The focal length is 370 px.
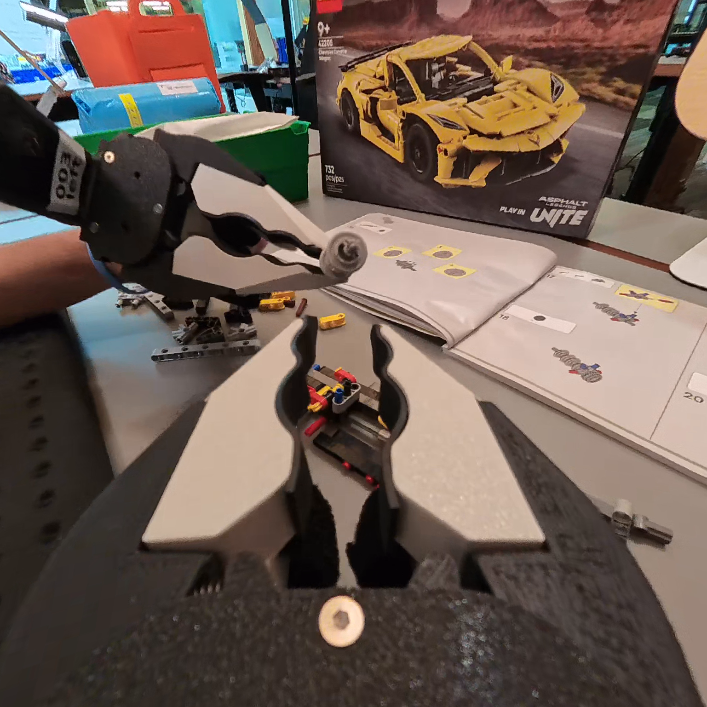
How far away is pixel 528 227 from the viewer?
0.465 m

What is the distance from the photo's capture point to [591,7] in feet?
1.132

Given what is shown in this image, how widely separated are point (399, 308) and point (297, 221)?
0.136 m

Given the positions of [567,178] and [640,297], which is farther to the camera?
[567,178]

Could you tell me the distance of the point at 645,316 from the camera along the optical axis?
0.313m

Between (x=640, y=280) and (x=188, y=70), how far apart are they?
1413 mm

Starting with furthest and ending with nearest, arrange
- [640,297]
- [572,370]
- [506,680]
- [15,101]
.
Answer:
[640,297] > [572,370] > [15,101] > [506,680]

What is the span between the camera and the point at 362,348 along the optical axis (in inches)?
11.93

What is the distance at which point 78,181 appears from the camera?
21.2cm

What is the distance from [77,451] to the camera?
0.210 metres

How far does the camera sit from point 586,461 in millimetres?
215

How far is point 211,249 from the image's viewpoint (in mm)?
211

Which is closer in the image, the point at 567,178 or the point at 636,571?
the point at 636,571

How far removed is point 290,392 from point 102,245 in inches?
7.48

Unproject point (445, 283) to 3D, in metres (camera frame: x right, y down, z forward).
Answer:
(0.085, -0.064, 0.350)

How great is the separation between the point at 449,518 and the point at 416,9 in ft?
1.760

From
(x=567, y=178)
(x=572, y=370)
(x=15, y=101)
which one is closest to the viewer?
(x=15, y=101)

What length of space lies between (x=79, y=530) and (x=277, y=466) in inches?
1.39

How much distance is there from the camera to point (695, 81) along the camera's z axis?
315 mm

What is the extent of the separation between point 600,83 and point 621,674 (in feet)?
1.577

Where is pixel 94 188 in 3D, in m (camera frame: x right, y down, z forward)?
(-0.150, -0.095, 0.216)

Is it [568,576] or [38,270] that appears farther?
[38,270]

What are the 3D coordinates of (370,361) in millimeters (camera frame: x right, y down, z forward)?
(13, 7, 290)
